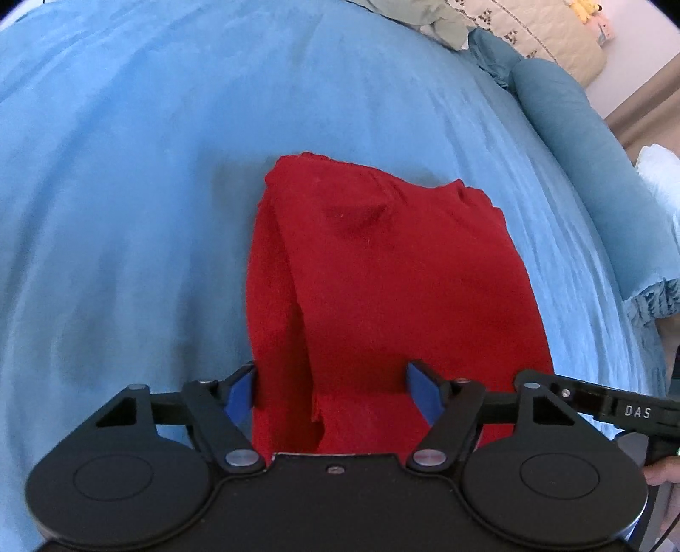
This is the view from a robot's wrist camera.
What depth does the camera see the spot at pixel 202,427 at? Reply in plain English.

The depth of the spot at pixel 202,427 is 7.2 cm.

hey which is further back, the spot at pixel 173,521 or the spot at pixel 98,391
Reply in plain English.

Checking the spot at pixel 173,521 against the spot at pixel 98,391, the farther from the camera turns out to be the spot at pixel 98,391.

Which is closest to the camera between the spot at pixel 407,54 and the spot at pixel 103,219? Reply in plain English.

In the comparison between the spot at pixel 407,54 and the spot at pixel 103,219, the closer to the camera is the spot at pixel 103,219.

